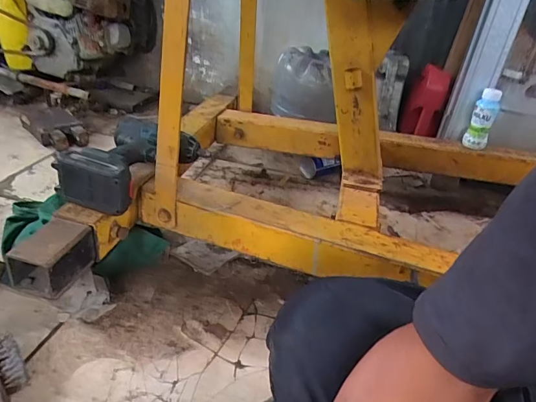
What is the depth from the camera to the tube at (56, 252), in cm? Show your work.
Opposite edges: (17, 289), (86, 224)
True size parallel to the image plane ~ 13.7 cm
Apparent size = sqrt((86 - 17)**2 + (289 - 224)**2) = 95 px
Focal length ~ 410 px
Depth = focal length * true size / apparent size = 410 * 13.7 / 95 = 59.1 cm
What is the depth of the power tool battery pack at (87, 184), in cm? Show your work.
Opposite edges: (53, 167), (129, 167)
True size parallel to the image plane ~ 11.7 cm
Apparent size = 129 - 53 = 76 px
Depth = focal length * true size / apparent size = 410 * 11.7 / 76 = 63.1 cm
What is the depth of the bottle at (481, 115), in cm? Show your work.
Opposite edges: (494, 88), (471, 149)
True size parallel to the image plane ~ 15.8 cm
Apparent size = sqrt((494 - 471)**2 + (149 - 88)**2) = 65 px
Depth = focal length * true size / apparent size = 410 * 15.8 / 65 = 99.7 cm
